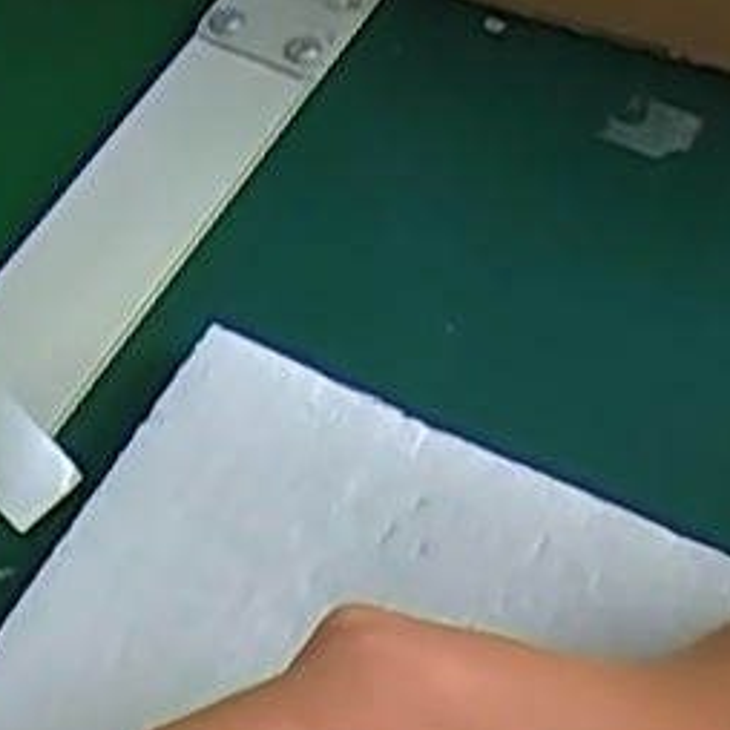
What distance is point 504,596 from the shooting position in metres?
0.371

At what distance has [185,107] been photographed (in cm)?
47.3

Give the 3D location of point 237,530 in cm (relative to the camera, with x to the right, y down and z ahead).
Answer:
(-3.0, 3.8, 37.9)

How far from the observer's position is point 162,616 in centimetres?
36.7

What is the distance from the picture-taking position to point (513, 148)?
1.510ft

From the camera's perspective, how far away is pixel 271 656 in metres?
0.365

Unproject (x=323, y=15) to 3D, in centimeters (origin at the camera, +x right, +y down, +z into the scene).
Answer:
(-1.2, -10.1, 48.0)

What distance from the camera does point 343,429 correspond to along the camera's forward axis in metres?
0.392

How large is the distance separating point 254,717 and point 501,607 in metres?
0.103

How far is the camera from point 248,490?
1.258 ft

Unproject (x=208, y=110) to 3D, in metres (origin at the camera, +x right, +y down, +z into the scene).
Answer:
(-0.045, -0.073, 0.472)

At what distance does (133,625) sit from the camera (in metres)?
0.364

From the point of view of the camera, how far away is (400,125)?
0.455 m

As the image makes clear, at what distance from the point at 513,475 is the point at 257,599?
0.066 m

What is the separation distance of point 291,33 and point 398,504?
0.161 meters

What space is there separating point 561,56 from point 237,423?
6.34 inches

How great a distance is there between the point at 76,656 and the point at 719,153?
223mm

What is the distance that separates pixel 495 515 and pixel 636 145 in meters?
0.132
